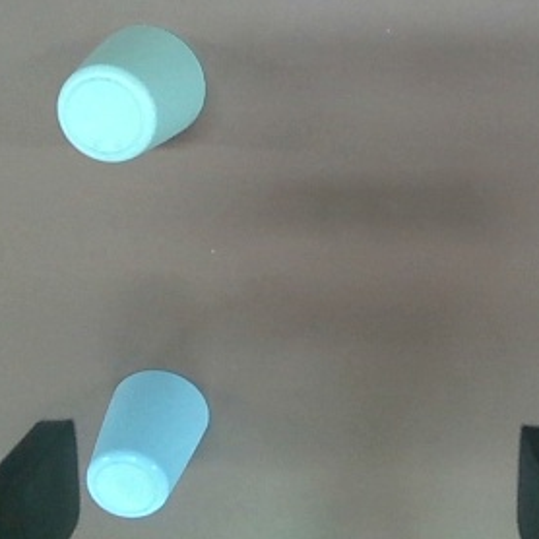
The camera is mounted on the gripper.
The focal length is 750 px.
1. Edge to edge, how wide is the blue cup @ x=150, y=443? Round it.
6 cm
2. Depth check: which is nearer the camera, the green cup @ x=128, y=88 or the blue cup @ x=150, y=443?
The green cup
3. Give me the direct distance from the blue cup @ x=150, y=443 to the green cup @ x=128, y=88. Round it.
25 cm
